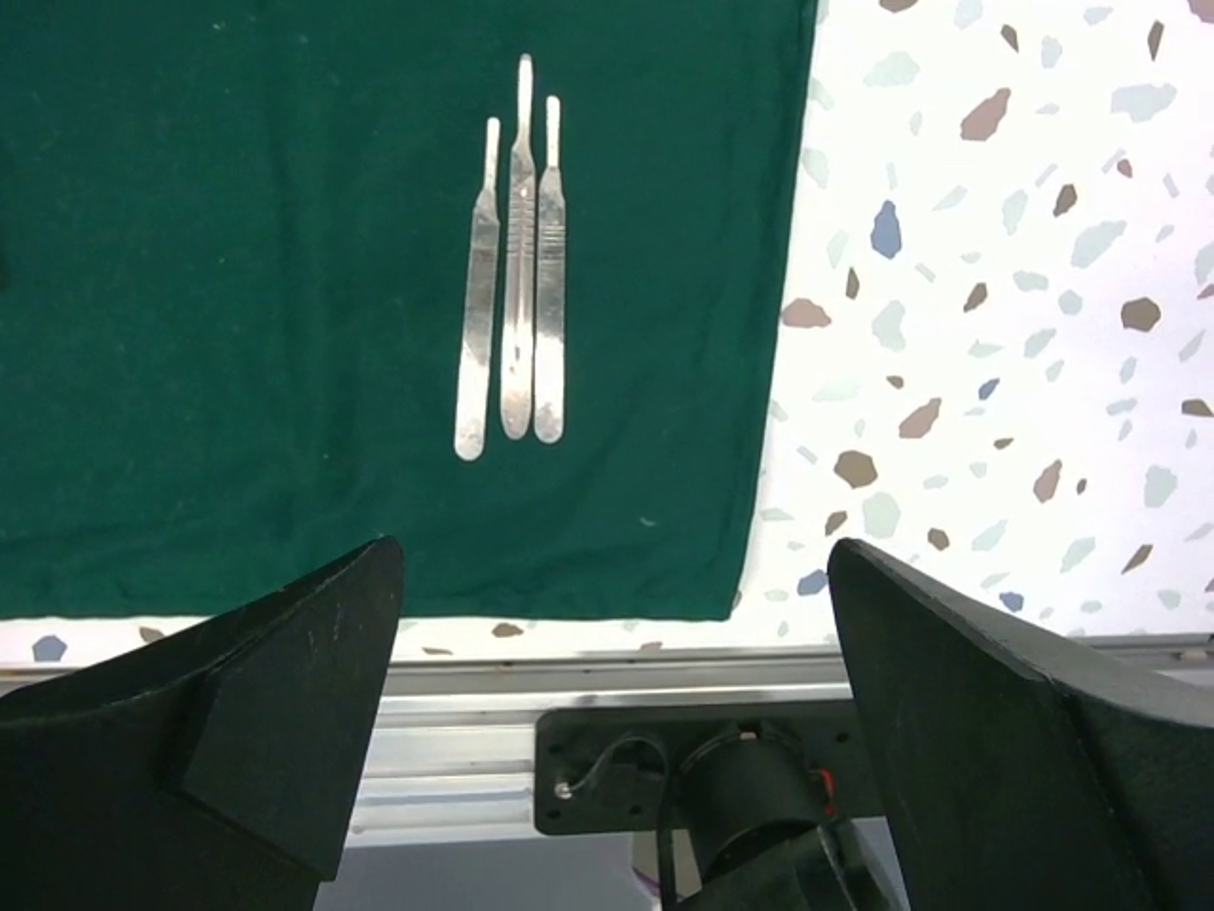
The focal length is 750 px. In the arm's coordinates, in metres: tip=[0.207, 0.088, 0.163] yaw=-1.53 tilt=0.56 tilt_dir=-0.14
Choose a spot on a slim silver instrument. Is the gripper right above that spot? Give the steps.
Slim silver instrument: at (482, 255)
Where the gripper would land: (576, 389)
Error right in the image: about -0.033 m
Error up in the image: about 0.051 m
Image right, in the arm's axes = (cos(yaw), sin(yaw)) = (cos(-1.53), sin(-1.53)) = (0.041, -0.999)
Image up, in the arm's axes = (-sin(yaw), cos(yaw)) = (0.999, 0.041)
Move = error right * image right + error up * image up = -0.033 * (0.041, -0.999) + 0.051 * (0.999, 0.041) = (0.050, 0.035) m
Goal = tip + move = (0.207, 0.088) + (0.050, 0.035) = (0.257, 0.123) m
Distance to move = sqrt(0.050^2 + 0.035^2) = 0.061 m
Lined up (within 0.02 m)? 0.061 >= 0.02, so no
